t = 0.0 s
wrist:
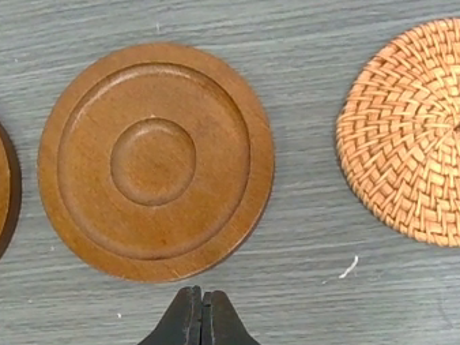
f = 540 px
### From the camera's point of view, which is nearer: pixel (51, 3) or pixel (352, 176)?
Pixel (352, 176)

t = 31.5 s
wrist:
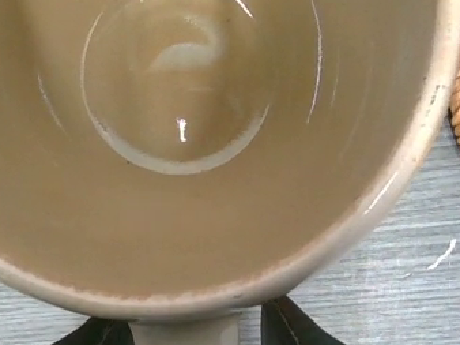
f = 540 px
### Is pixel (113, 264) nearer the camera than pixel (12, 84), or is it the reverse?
Pixel (113, 264)

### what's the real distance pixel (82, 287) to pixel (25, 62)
6.8cm

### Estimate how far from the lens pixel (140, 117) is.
15.6cm

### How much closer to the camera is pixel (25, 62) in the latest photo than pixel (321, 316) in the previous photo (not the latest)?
10.7cm

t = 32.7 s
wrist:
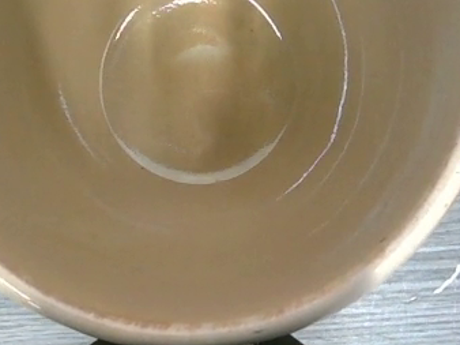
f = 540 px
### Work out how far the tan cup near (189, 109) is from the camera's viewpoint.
15.5cm

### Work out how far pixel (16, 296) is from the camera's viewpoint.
7.0cm

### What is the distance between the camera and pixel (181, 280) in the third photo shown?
8.5cm

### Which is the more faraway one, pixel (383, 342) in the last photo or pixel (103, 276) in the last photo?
Pixel (383, 342) in the last photo

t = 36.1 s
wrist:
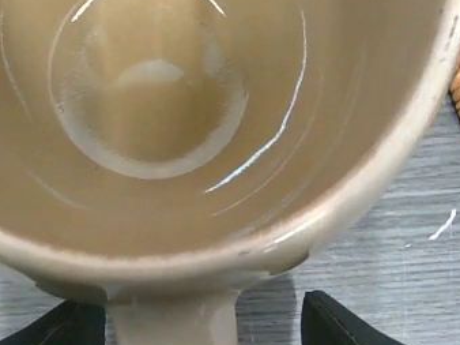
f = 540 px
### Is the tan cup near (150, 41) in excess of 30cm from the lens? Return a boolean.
False

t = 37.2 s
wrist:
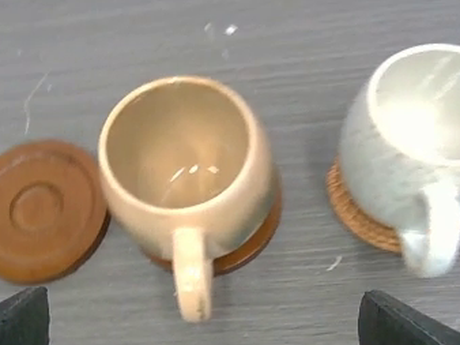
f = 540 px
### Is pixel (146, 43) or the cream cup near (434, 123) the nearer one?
The cream cup near (434, 123)

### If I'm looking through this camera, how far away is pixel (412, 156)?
27.3cm

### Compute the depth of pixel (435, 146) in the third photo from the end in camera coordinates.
7.7cm

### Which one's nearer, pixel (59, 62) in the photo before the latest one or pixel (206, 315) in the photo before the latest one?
Pixel (206, 315) in the photo before the latest one

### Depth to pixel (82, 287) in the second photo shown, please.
7.4cm

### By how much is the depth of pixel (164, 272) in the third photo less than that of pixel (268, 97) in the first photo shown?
16.3cm

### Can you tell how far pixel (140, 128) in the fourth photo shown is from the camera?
15.0cm

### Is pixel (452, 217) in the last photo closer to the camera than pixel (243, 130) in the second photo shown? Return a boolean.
False

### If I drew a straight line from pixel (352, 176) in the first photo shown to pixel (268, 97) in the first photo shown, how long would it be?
5.3cm

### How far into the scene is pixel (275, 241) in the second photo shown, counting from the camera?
8.3cm

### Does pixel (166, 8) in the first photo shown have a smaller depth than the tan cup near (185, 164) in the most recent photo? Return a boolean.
True

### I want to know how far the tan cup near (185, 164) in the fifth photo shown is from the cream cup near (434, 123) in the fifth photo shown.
16.1cm

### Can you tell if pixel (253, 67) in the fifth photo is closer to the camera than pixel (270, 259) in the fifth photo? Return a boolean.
False

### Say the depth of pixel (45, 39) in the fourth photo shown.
13.8cm

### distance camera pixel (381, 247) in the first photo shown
23.3cm

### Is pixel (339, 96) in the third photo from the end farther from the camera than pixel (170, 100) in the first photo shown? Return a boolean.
False

